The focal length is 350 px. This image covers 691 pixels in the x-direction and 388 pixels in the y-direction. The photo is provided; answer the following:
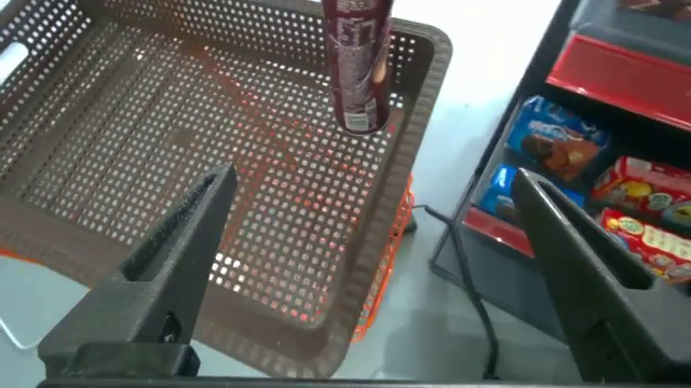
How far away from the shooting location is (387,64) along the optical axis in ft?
1.09

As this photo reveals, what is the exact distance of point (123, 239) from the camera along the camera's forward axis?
1.317ft
